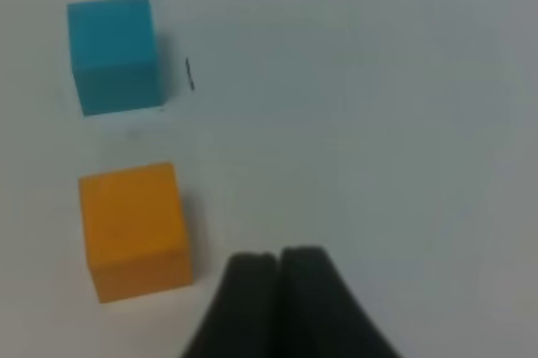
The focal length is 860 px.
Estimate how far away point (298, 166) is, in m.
0.413
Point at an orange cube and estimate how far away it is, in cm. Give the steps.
Location: (138, 252)
Opposite edges: (123, 171), (145, 293)
Span in pixels = √((145 − 123)² + (293 − 171)²) = 124 px
Physical span ≈ 5.3 cm
Depth = focal length × physical span ÷ span in pixels = 860 × 5.3 ÷ 124 = 36.8 cm
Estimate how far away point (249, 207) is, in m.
0.400
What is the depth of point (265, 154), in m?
0.417
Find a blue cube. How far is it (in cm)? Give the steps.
Location: (112, 38)
Opposite edges: (108, 0), (121, 109)
Span in pixels = √((121 − 108)² + (109 − 0)²) = 110 px
Physical span ≈ 5.3 cm
Depth = focal length × physical span ÷ span in pixels = 860 × 5.3 ÷ 110 = 41.4 cm
